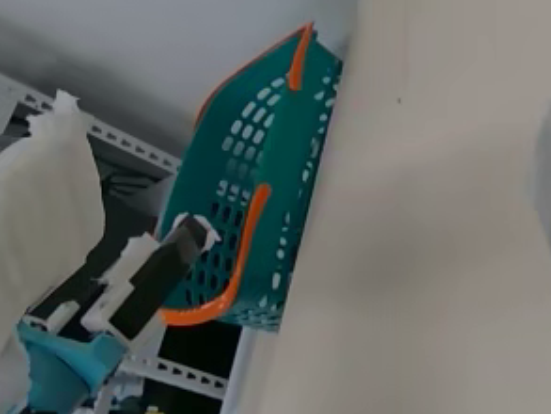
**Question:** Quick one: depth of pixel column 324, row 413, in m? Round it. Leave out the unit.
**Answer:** 0.66

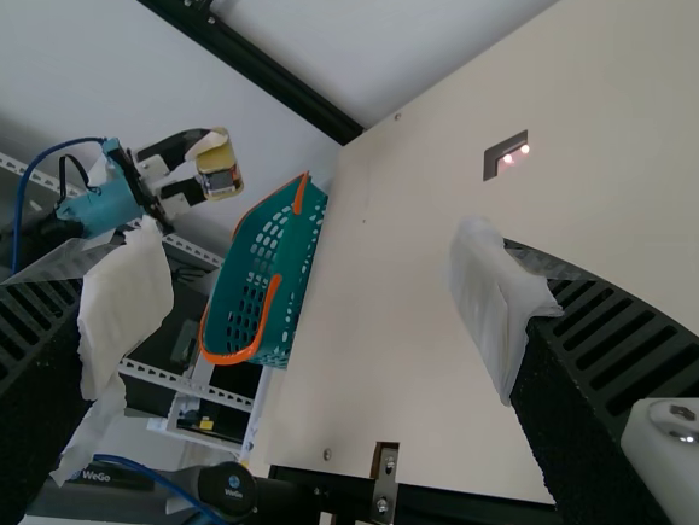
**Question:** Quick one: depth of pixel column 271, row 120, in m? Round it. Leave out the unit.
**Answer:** 1.00

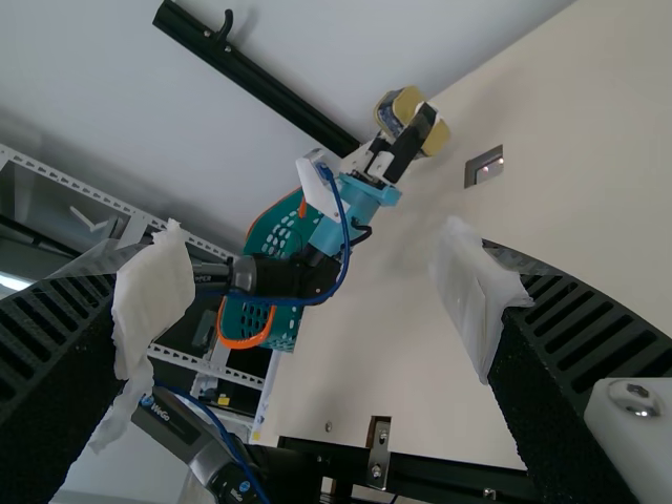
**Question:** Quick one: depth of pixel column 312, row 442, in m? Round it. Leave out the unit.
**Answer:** 0.62

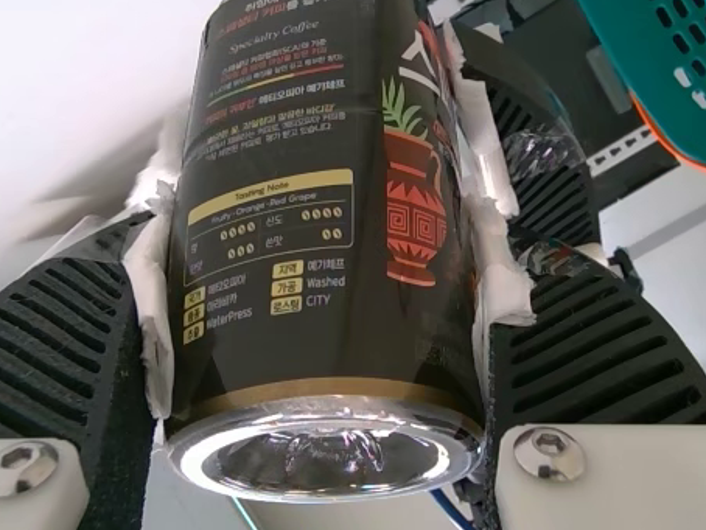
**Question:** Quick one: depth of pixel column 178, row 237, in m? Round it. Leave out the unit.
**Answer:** 0.11

